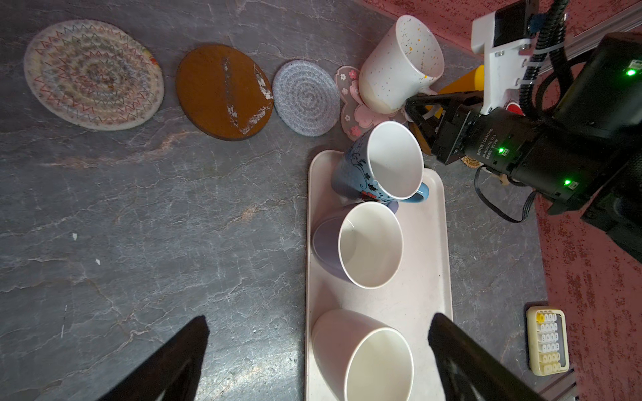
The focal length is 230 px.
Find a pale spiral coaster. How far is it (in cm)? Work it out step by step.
Position in the image: (92, 73)
Opposite edges: (76, 123), (112, 25)
Apparent span = √((112 - 76)² + (123 - 25)²) = 104 px
Physical span ≈ 10.5 cm
Distance from the camera = focal length × physical span / apparent span = 230 × 10.5 / 104 = 23.2 cm
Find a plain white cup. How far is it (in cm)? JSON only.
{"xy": [402, 67], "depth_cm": 28.2}
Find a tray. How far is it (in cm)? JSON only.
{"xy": [404, 304], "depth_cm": 36.1}
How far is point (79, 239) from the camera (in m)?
0.21
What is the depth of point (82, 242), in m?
0.21
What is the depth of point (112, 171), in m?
0.23
